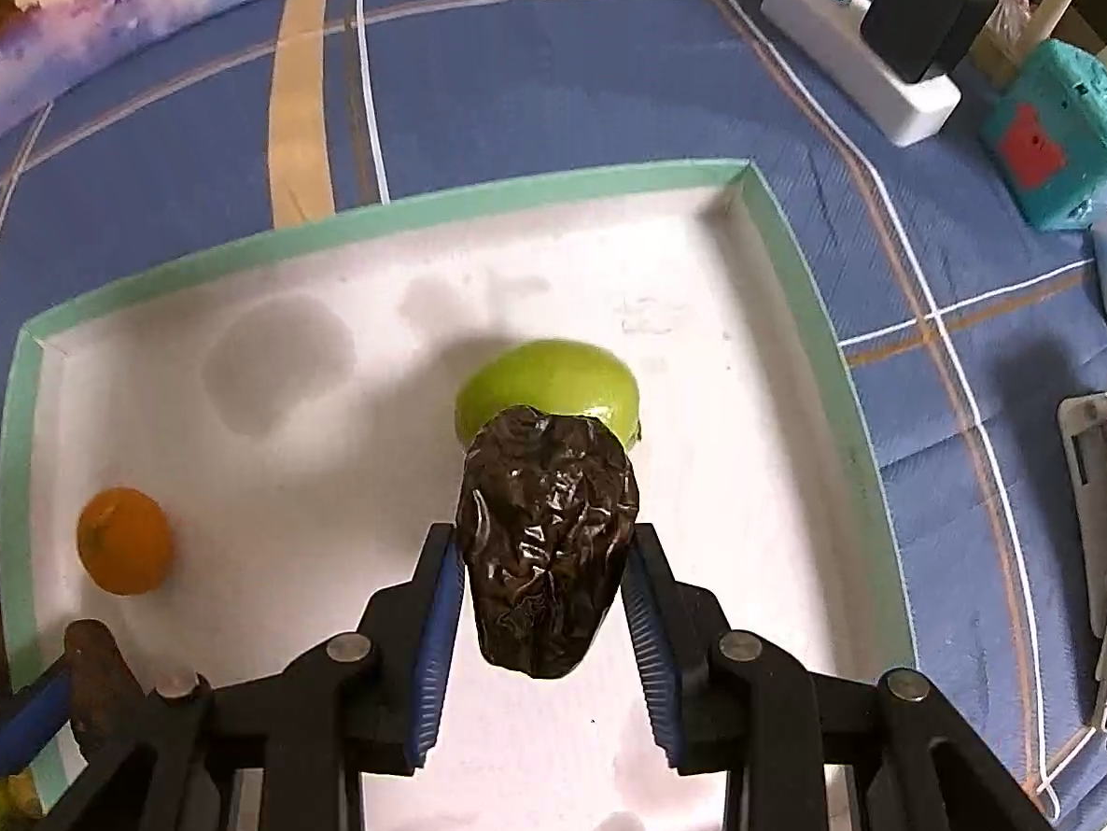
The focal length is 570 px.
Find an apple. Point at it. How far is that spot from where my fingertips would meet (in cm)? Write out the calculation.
Where the fingertips would meet: pixel (541, 550), depth ≈ 12.9 cm
Apple: pixel (539, 377), depth ≈ 14.2 cm
Forward = object depth − fingertip depth = 14.2 − 12.9 = 1.3 cm
Right of the fingertips ≈ 0.0 cm
Down from the fingertips ≈ -4.0 cm
Distance = √(forward² + right² + down²) = √(1.3² + 0.0² + (-4.0)²) = 4.2 cm
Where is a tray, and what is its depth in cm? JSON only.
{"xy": [389, 223], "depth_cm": 17.4}
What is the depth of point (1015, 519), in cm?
16.1
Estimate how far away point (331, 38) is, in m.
0.231
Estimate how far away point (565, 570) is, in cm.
9.9
